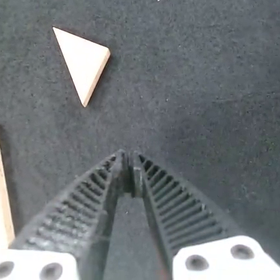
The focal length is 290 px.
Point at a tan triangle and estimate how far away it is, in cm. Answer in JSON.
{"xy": [83, 61], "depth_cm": 16.2}
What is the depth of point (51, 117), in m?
0.168
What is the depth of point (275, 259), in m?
0.153
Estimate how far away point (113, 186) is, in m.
0.108
